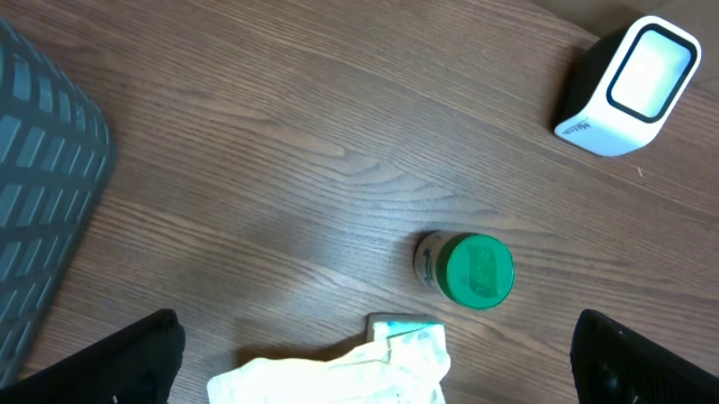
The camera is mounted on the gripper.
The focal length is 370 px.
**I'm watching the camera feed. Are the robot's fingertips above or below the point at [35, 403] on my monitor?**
Above

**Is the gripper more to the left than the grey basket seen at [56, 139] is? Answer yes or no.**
No

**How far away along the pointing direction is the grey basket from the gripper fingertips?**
Roughly 0.146 m

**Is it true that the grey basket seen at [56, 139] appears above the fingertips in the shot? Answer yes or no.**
Yes

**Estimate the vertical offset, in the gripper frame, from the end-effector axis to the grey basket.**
Up 0.009 m

